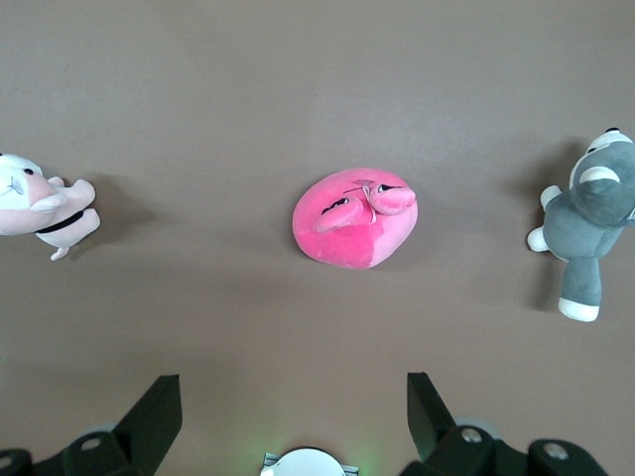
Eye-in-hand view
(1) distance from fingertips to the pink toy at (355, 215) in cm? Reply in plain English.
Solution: About 32.6 cm.
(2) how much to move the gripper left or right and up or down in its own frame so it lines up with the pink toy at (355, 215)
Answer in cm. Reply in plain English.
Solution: It's 5.8 cm to the right and 5.3 cm up.
